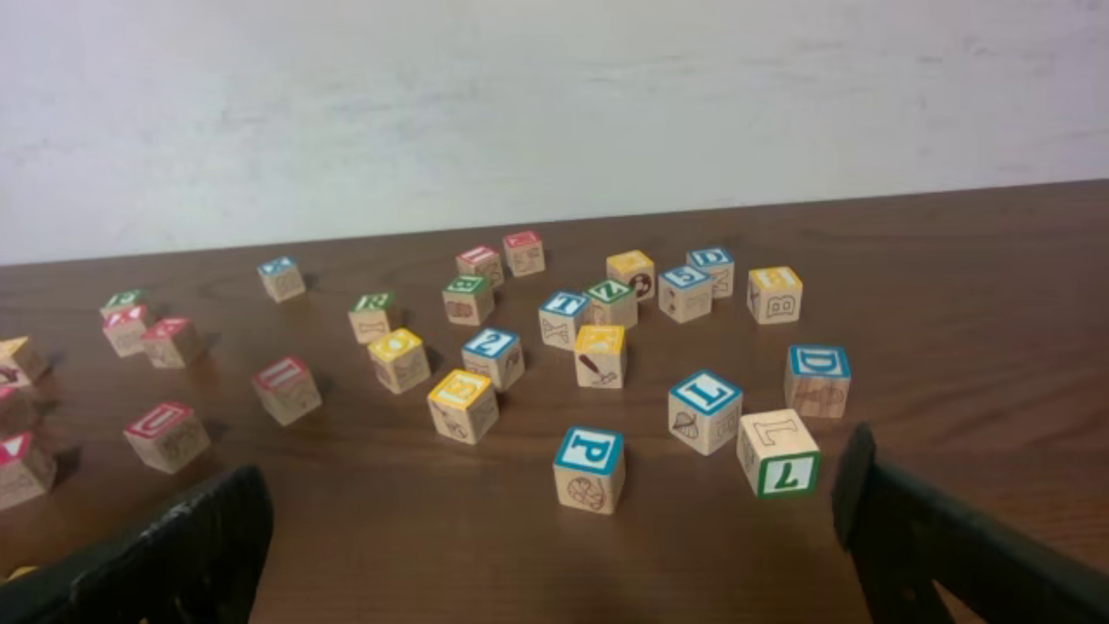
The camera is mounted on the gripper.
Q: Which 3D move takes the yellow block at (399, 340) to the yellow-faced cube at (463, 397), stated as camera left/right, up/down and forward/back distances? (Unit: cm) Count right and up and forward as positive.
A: [5.4, -3.1, -6.0]
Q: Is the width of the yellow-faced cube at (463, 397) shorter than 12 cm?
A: yep
